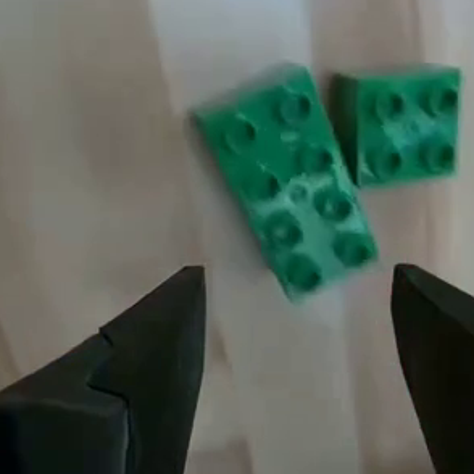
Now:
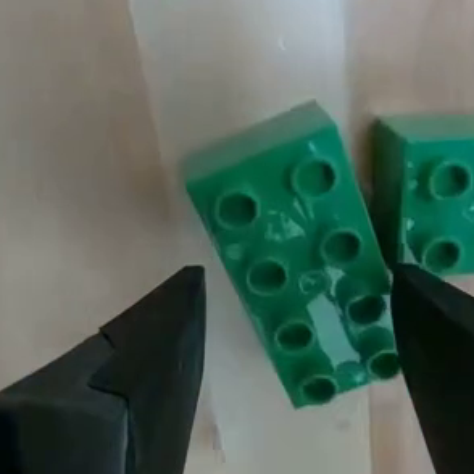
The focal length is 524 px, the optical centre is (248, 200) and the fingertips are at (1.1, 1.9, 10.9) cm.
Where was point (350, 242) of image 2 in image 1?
[324, 156]
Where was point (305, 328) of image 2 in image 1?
[294, 227]
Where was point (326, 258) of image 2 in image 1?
[307, 169]
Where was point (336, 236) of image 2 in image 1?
[313, 151]
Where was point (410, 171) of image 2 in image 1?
[361, 102]
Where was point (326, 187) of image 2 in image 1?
[305, 116]
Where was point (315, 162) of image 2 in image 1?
[296, 97]
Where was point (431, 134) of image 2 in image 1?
[374, 75]
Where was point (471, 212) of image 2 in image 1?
[407, 129]
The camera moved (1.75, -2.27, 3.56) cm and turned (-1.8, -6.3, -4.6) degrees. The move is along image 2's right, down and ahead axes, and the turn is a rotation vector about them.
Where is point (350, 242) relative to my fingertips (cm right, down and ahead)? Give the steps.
Same point in image 1: (324, 156)
Lens distortion: small
Corrected for the turn = (324, 156) rotated by (1.8, 6.3, 4.6) degrees = (388, 147)
Parallax in y = 147 − 242 = -95 px
Pixels from centre = 147 − 200 = -53 px
Depth = (focal length × move down − pixels from centre × move ahead) ÷ parallax = (524 × (-2.27) − (-53) × 3.56) ÷ (-95) = (-1189.48 − (-188.68)) ÷ (-95) = -1000.8 ÷ (-95) = 10.5 cm
Right of the camera = (x − centre x) × depth ÷ focal length = (350 − 248) × 10.5 ÷ 524 = 2.0 cm
Down from the camera = (y − centre y) × depth ÷ focal length = (242 − 200) × 10.5 ÷ 524 = 0.8 cm
From the fingertips = (right, down, depth) − fingertips = (2.0, 0.8, 10.5) − (1.1, 1.9, 10.9) = (0.9, -1.1, -0.4) cm
Between the fingers? maybe
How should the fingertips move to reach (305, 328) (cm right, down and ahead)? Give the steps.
Same point in image 1: (294, 227)
Lens distortion: small
Corrected for the turn = (294, 227) rotated by (1.8, 6.3, 4.6) degrees = (351, 217)
Parallax in y = 217 − 328 = -111 px
Pixels from centre = 217 − 200 = 17 px
Depth = (focal length × move down − pixels from centre × move ahead) ÷ parallax = (524 × (-2.27) − 17 × 3.56) ÷ (-111) = (-1189.48 − 60.52) ÷ (-111) = -1250 ÷ (-111) = 11.3 cm
Right of the camera = (x − centre x) × depth ÷ focal length = (305 − 248) × 11.3 ÷ 524 = 1.2 cm
Down from the camera = (y − centre y) × depth ÷ focal length = (328 − 200) × 11.3 ÷ 524 = 2.8 cm
From the fingertips = (right, down, depth) − fingertips = (1.2, 2.8, 11.3) − (1.1, 1.9, 10.9) = (0.1, 0.9, 0.4) cm
Between the fingers? yes
